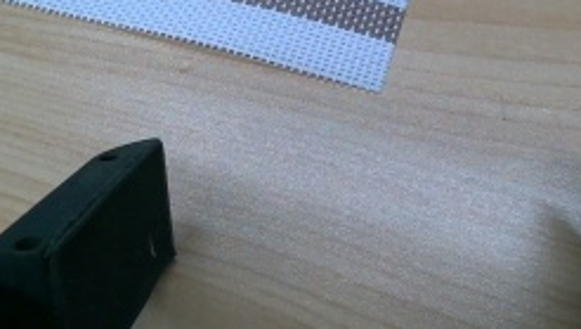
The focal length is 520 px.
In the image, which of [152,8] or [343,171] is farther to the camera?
[152,8]

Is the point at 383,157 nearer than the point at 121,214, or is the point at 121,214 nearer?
the point at 121,214

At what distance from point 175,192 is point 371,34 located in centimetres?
5.9

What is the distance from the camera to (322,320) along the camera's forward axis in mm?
96

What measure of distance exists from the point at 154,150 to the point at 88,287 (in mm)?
24

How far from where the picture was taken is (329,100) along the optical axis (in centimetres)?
11.6

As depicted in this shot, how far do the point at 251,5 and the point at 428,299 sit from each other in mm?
81

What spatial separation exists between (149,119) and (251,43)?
0.030m

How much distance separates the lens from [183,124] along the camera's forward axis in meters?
0.116

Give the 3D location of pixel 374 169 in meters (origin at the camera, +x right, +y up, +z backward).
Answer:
(0.018, -0.001, -0.108)

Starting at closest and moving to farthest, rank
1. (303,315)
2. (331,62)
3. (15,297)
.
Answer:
1. (15,297)
2. (303,315)
3. (331,62)

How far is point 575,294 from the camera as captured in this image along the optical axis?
0.094 meters

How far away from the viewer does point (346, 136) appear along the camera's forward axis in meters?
0.111

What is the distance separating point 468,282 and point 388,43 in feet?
0.190

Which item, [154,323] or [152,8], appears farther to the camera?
[152,8]

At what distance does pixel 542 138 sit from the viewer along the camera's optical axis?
108 millimetres

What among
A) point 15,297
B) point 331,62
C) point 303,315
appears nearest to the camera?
point 15,297

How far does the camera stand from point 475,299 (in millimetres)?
95

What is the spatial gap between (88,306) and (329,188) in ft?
0.175

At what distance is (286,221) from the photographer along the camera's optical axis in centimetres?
10.5

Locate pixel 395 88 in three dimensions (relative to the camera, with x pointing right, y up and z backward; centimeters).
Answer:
(2.4, 1.7, -11.6)

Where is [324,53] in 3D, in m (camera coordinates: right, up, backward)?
(0.008, 0.027, -0.121)

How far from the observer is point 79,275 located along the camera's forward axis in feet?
0.211
